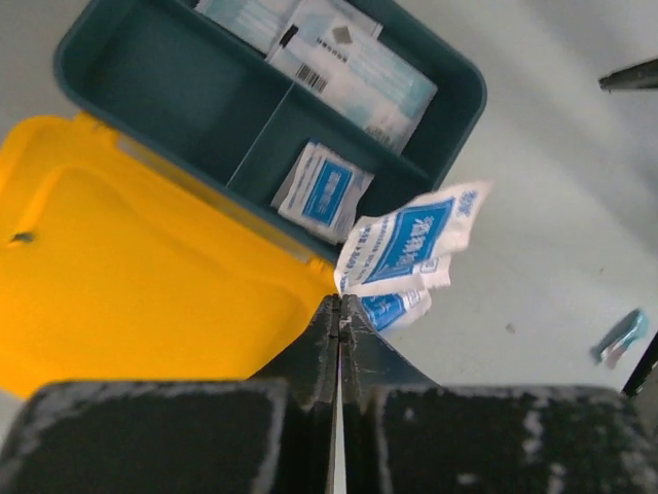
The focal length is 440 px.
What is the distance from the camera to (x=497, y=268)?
0.424 m

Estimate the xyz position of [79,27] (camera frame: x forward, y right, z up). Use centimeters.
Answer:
(23.3, -12.9, 11.4)

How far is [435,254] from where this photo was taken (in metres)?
0.147

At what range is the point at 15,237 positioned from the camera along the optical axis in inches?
10.56

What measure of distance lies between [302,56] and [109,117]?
0.118 meters

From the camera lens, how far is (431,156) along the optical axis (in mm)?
284

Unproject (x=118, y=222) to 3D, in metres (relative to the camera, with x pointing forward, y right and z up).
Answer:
(0.273, -0.128, 0.015)

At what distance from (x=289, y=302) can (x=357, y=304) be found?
0.162m

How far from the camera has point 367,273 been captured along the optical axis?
143 millimetres

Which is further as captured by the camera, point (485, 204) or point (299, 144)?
point (485, 204)

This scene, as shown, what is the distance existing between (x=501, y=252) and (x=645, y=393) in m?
0.233

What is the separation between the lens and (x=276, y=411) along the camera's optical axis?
0.035 m

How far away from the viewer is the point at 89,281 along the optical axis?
279 mm

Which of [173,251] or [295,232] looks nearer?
[295,232]

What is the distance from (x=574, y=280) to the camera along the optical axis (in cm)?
44.3

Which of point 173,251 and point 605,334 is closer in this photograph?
point 173,251

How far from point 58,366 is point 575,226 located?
1.517 ft
